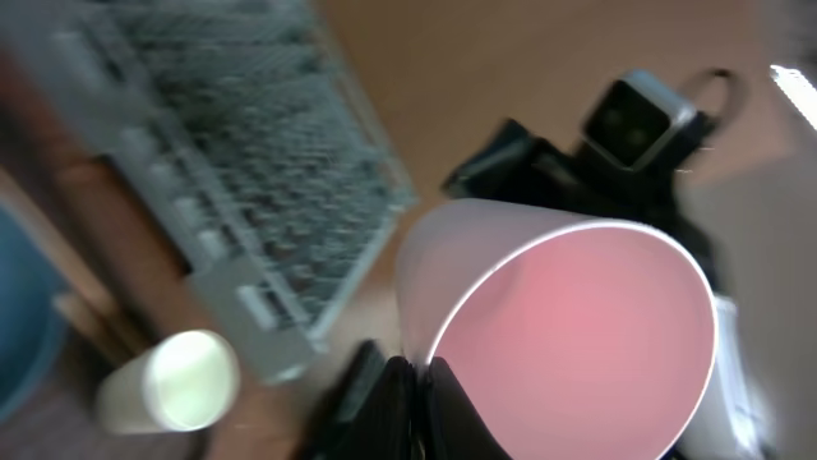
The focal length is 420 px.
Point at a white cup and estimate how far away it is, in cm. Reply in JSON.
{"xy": [171, 390], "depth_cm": 31.5}
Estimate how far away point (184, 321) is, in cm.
43.9
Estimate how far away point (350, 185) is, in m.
0.81
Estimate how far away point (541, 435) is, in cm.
12.4
